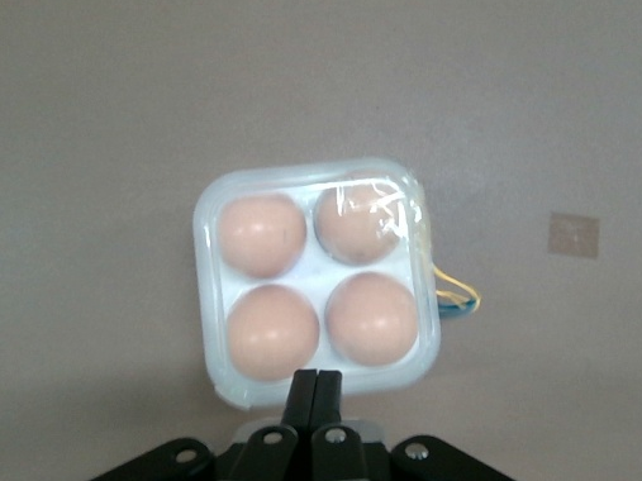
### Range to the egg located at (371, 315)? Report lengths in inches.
8.2 in

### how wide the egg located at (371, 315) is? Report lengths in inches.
1.5 in

